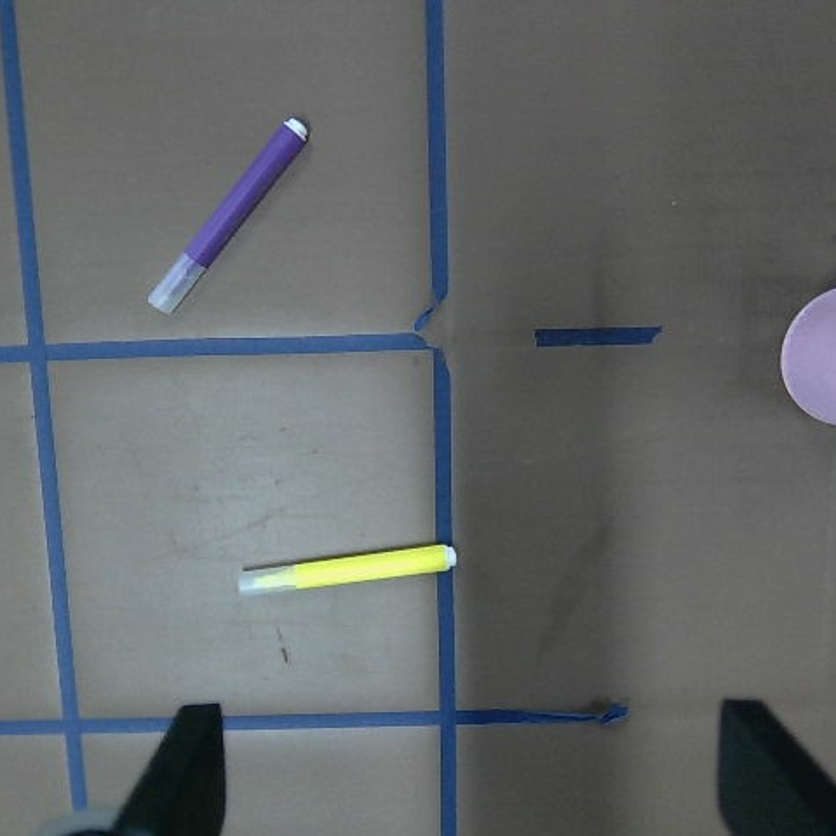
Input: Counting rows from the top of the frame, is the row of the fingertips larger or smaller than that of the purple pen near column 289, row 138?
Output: The row number is larger for the fingertips.
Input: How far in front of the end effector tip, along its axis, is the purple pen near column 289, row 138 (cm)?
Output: I'd say 31.1 cm.
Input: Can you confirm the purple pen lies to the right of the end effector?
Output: No.
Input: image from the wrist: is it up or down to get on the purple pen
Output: Up, toward the purple pen.
